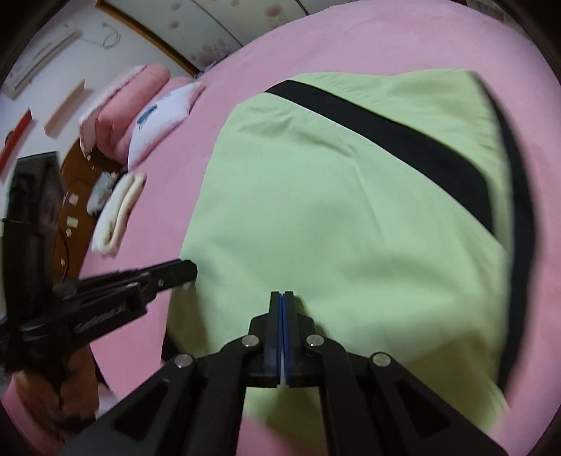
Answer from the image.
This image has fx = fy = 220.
Could you estimate how far the spot at column 122, row 107 is from the camera? (Unit: centimeters) -> about 78.7 cm
Which object has the greater depth, the spot at column 333, row 283 or the spot at column 357, row 73? -> the spot at column 357, row 73
Determine the distance from the spot at column 122, row 107 to the spot at column 223, row 335. (Unit: centimeters) -> about 134.9 cm
Is the spot at column 197, row 337 more distant from the camera than 30 cm? Return a boolean. -> false
Distance of the spot at column 256, row 371 from the lens? (Unit: centimeters) -> about 6.5 cm
